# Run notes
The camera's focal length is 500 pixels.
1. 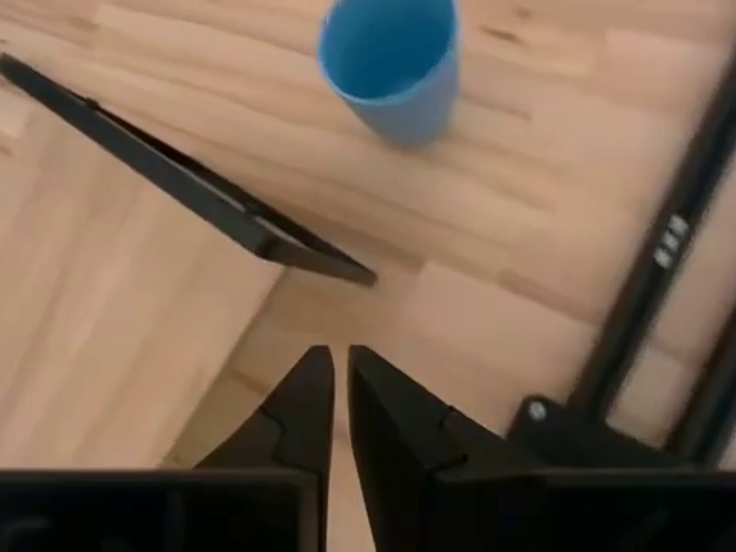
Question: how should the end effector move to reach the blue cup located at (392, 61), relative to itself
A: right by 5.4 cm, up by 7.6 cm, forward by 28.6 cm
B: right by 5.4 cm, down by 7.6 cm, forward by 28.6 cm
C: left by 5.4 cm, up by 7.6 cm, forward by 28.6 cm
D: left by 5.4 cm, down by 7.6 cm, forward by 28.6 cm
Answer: A

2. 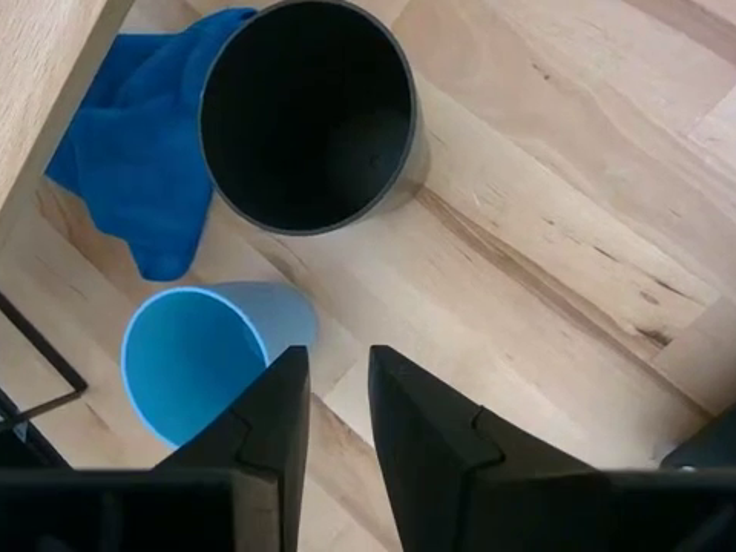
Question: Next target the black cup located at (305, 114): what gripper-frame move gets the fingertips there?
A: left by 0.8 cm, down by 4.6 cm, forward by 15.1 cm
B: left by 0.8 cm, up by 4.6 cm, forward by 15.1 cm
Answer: B

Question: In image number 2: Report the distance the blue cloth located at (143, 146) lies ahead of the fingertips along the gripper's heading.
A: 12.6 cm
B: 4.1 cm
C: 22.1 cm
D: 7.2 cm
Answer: C

